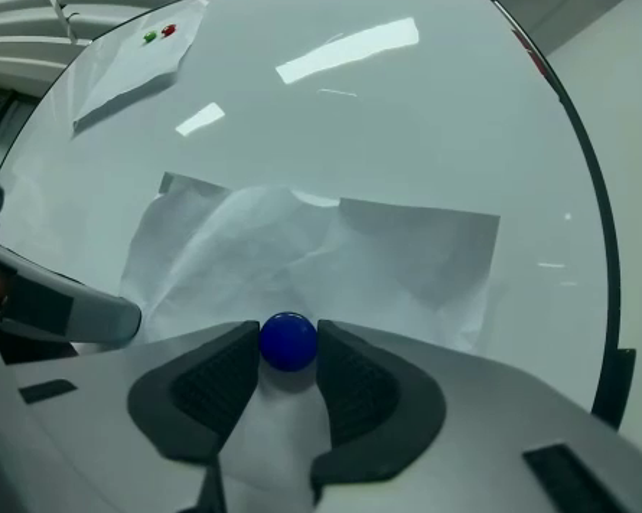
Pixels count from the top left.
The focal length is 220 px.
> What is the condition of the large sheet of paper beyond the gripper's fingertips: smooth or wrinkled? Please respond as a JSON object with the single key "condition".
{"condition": "wrinkled"}
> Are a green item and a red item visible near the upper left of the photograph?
Yes, a small green item and a small red item are visible there.
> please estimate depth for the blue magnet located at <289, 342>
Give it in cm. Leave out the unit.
11.8
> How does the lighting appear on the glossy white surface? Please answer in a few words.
Bright reflections from overhead lights.
